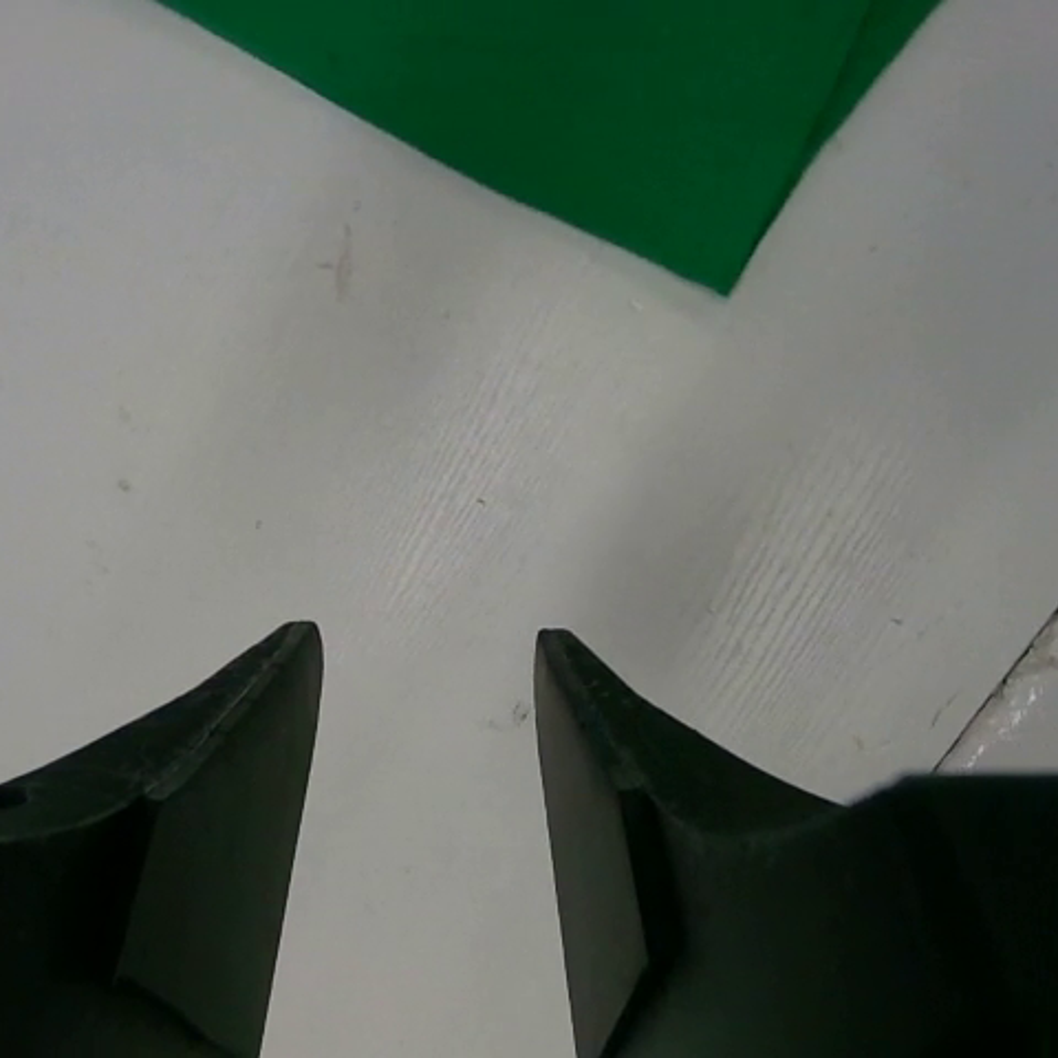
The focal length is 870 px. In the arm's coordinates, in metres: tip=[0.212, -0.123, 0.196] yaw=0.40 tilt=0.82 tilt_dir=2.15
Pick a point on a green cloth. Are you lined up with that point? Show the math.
Green cloth: pixel (660, 122)
Where the gripper would land if lowered straight down: (538, 549)
Error right in the picture ≈ 0.043 m
Error up in the picture ≈ 0.152 m
Picture right, in the arm's axes = (cos(yaw), sin(yaw)) = (cos(0.40), sin(0.40)) = (0.921, 0.389)
Picture up, in the arm's axes = (-sin(yaw), cos(yaw)) = (-0.389, 0.921)
Move = error right · picture right + error up · picture up = 0.043 · (0.921, 0.389) + 0.152 · (-0.389, 0.921) = (-0.020, 0.157) m
New position = tip + move = (0.212, -0.123) + (-0.020, 0.157) = (0.192, 0.034) m
Distance to move = √((-0.020)² + 0.157²) = 0.158 m
Lined up (within 0.02 m)? 0.158 ≥ 0.02, so no
